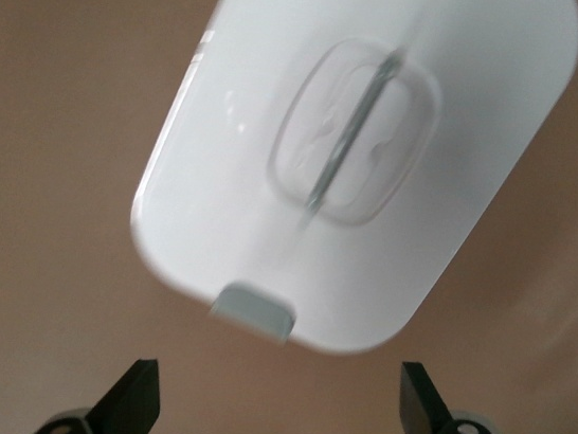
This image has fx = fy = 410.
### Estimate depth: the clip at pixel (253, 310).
I'd say 0.323 m.

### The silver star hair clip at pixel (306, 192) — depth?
No silver star hair clip in view, so I can't say.

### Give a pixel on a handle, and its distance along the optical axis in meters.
(355, 132), 0.293 m

